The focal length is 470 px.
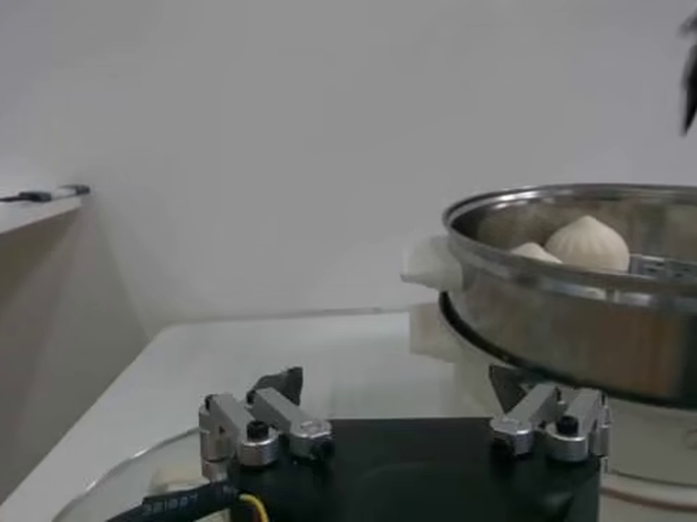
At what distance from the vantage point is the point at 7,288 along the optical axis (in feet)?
2.445

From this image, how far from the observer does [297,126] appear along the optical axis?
25.93 inches

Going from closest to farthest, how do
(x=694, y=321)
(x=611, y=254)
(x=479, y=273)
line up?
(x=694, y=321) < (x=479, y=273) < (x=611, y=254)

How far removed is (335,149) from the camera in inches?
26.20

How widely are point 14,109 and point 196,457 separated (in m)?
0.554

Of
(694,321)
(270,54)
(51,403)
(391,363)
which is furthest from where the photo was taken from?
(51,403)

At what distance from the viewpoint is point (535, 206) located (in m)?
0.457

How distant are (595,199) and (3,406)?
0.949 m

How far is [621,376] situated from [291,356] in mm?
438

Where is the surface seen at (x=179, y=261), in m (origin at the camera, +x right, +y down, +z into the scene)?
(-0.256, 0.001, 0.725)

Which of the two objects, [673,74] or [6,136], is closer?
[673,74]

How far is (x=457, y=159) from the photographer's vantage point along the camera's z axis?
0.661 m

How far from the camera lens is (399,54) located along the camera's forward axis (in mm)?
621

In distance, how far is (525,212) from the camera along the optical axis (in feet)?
1.495

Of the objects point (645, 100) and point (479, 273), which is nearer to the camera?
point (479, 273)

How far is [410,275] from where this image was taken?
0.339m

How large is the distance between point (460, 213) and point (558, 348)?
6.67 inches

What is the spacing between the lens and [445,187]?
675 millimetres

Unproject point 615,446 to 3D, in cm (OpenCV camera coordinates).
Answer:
(15.7, 10.9, 26.2)

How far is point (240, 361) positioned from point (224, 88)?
369mm

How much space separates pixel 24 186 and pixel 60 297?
173 mm

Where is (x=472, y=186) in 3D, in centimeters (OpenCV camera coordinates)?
(18.1, -10.8, 67.3)
